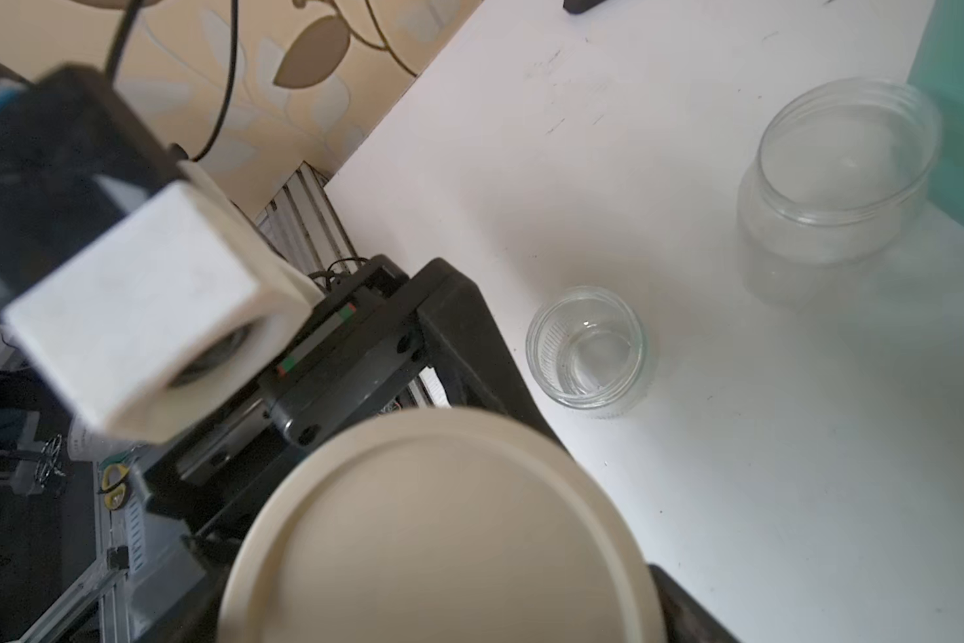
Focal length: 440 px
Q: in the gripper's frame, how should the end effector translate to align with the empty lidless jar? right by 18cm / up by 6cm
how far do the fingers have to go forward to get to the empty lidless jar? 14cm
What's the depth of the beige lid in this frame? 8cm
